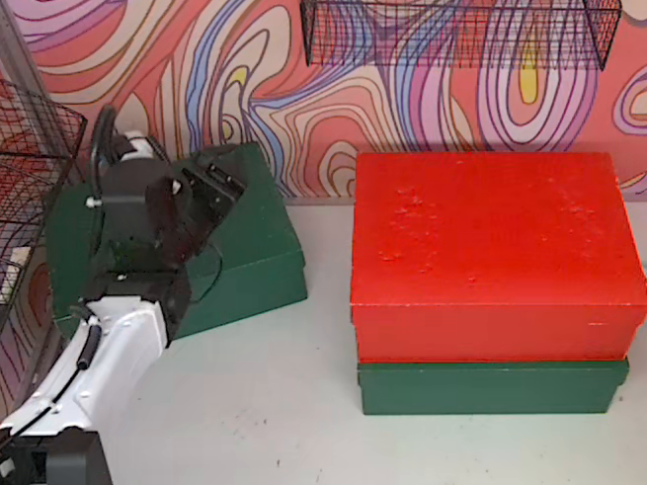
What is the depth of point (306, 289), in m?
1.094
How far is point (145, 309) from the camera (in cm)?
61.7
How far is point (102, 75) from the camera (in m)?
1.076
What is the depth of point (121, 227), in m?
0.656
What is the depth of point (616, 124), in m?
1.162
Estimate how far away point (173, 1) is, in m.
0.995
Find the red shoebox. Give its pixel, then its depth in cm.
(452, 259), 86.9 cm
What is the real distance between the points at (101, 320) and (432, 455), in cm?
48.4
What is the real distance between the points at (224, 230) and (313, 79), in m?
0.368
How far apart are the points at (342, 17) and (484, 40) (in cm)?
20.7
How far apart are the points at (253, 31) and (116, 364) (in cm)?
63.0
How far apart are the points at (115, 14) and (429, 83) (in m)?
0.455
